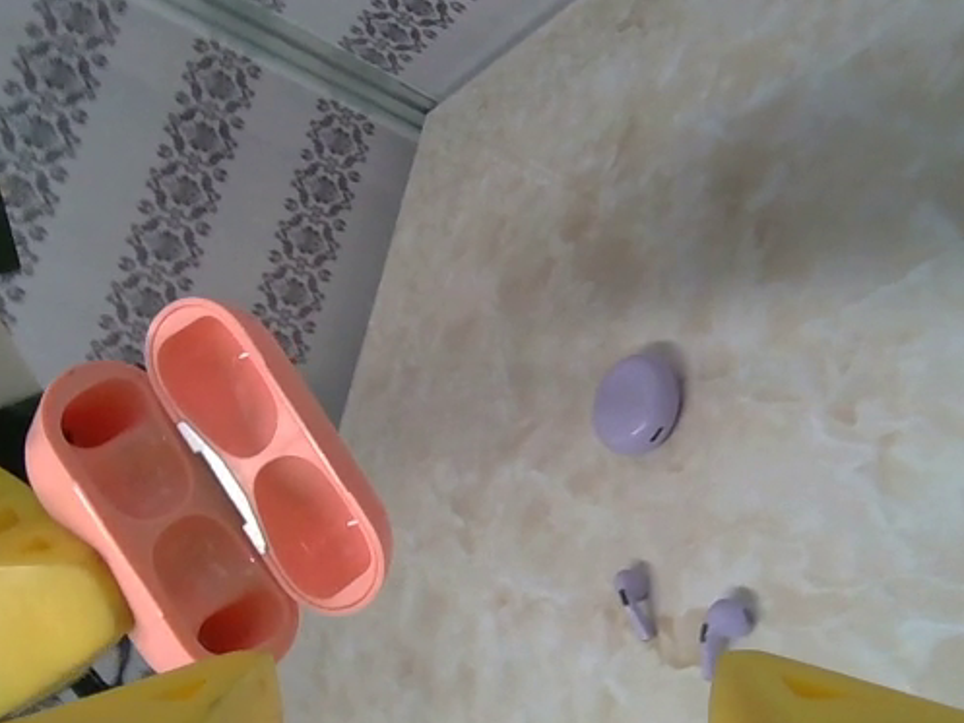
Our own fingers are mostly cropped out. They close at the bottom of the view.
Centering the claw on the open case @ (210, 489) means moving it 0.048 meters to the left and 0.002 meters up.
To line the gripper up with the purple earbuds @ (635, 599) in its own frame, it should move 0.064 meters to the right and 0.154 meters down.
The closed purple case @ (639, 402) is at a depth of 0.355 meters.
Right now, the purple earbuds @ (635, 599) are 0.258 meters from the gripper tips.
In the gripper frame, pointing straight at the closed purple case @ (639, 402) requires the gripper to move down.
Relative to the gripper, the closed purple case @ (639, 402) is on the right.
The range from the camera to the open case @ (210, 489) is 0.130 meters.
